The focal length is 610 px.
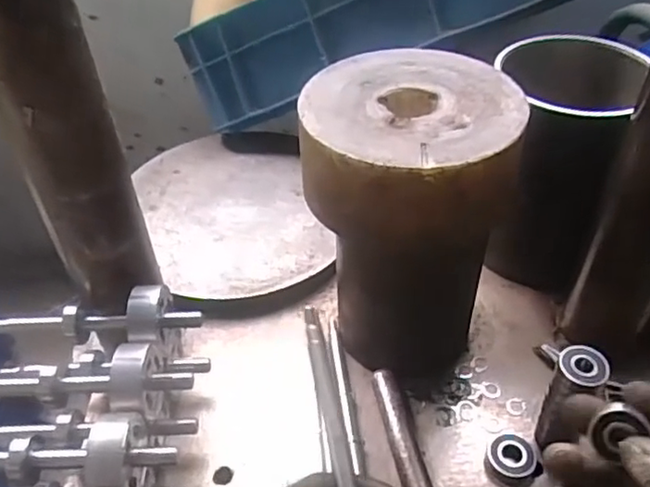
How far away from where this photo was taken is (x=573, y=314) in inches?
20.01

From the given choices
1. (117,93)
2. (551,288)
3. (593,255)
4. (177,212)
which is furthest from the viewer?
(117,93)

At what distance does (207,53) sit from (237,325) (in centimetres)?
31.3

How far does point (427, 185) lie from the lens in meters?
0.35

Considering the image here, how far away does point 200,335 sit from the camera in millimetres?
540

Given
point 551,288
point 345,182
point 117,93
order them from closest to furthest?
point 345,182 → point 551,288 → point 117,93

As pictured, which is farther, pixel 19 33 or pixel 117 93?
pixel 117 93

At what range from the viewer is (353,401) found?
0.48 metres

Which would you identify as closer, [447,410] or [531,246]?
[447,410]

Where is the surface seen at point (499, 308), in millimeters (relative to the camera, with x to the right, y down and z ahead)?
(157, 59, 547)

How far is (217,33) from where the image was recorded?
658 millimetres

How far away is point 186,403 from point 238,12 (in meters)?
0.41

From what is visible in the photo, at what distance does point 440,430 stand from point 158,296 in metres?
0.23

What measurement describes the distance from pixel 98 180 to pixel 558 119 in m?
0.35

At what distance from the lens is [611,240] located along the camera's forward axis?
44.8 centimetres

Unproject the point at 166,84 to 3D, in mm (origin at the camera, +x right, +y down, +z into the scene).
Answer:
(-256, -256, 980)

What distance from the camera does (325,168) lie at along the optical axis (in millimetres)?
377

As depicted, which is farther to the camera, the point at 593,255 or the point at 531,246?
the point at 531,246

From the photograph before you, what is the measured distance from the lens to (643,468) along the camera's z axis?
0.29 meters

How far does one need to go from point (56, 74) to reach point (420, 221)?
223mm

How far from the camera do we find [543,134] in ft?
1.63

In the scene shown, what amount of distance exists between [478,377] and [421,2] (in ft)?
1.24

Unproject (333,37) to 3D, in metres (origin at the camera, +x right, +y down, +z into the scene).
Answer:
(0.009, -0.219, 0.647)
